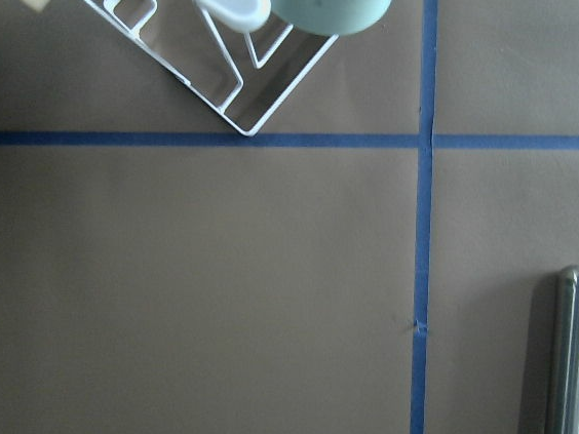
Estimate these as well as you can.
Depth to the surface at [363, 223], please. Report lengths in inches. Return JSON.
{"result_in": 13.2}
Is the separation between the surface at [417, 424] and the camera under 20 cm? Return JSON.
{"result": false}
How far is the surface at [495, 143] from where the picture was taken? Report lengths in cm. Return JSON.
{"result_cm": 32.8}
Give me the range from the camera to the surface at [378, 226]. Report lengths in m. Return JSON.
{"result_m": 0.335}
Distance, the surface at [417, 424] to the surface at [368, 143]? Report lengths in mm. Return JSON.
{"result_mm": 206}
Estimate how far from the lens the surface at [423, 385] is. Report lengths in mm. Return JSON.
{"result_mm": 343}
